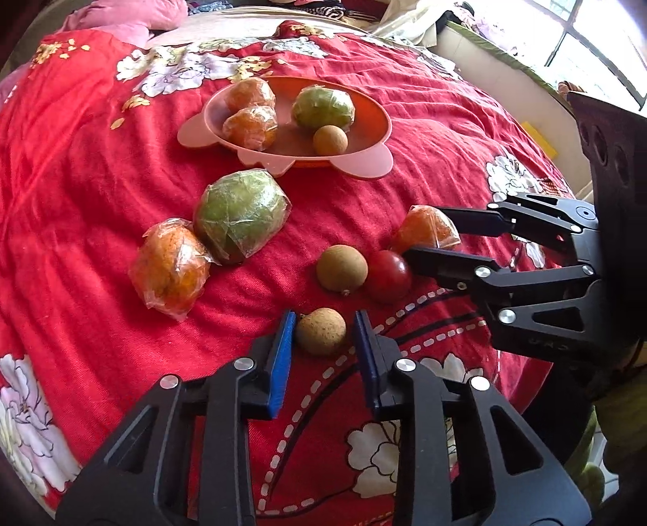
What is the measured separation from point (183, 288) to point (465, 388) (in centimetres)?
11.7

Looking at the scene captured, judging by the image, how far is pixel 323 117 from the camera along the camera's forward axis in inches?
6.67

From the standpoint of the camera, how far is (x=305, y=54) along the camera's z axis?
0.928 ft

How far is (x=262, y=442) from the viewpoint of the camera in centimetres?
8.7

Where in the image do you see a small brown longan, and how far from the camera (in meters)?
[322,334], 0.109 meters

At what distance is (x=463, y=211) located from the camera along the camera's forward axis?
14.4 cm

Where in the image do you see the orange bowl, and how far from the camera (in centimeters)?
[386, 126], 17.8 centimeters

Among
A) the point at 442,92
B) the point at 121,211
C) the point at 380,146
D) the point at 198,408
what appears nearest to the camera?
the point at 198,408

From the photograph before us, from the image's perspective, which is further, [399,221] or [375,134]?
[375,134]

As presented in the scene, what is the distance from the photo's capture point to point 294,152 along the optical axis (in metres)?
0.172

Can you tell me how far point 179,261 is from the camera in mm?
95

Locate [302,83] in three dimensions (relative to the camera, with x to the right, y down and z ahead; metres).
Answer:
(-0.021, -0.177, 0.206)

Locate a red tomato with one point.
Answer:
[388,275]

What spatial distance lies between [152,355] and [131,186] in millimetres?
111

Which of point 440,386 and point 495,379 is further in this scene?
point 495,379

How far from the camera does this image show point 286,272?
5.20 inches

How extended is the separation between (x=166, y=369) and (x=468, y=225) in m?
0.192

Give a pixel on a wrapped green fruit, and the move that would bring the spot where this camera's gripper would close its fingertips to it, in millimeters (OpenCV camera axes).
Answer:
(241,219), offset (-38, -53, -19)

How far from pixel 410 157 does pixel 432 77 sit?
346 millimetres

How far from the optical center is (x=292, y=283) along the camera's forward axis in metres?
0.129

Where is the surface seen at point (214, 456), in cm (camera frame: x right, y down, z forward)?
(-2.6, 4.8, 4.2)
